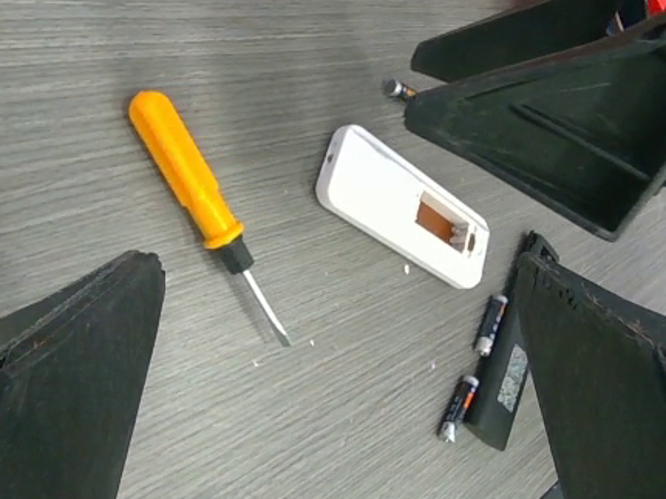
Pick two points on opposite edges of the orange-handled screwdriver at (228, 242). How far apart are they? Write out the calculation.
True size ~ 13.8 cm
Endpoints: (141, 93), (289, 345)
Size in pixels = sqrt((289 - 141)**2 + (345 - 93)**2) = 292 px
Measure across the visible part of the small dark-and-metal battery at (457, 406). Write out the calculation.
True size ~ 4.3 cm
Endpoints: (443, 440), (471, 375)
Size in pixels = sqrt((471 - 443)**2 + (440 - 375)**2) = 71 px
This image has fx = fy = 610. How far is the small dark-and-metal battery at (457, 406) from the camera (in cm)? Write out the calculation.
Depth = focal length * true size / size in pixels = 610 * 4.3 / 71 = 36.9 cm
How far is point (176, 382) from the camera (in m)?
0.260
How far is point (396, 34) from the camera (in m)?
0.381
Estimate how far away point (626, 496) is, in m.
0.093
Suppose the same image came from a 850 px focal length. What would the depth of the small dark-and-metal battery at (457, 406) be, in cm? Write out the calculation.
Depth = focal length * true size / size in pixels = 850 * 4.3 / 71 = 51.5 cm
